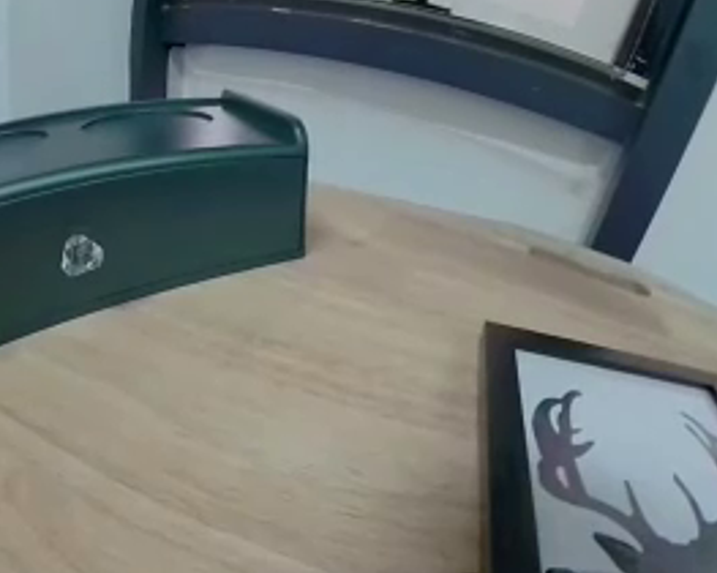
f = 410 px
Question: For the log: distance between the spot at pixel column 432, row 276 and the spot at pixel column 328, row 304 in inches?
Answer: 3.0 inches or so.

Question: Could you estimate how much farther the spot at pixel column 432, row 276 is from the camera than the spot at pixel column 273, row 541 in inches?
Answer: The spot at pixel column 432, row 276 is 6.1 inches farther back.

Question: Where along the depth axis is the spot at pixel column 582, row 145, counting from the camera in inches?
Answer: It's 23.6 inches away.

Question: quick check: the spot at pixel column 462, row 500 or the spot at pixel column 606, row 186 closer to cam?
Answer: It looks like the spot at pixel column 462, row 500 is nearer.

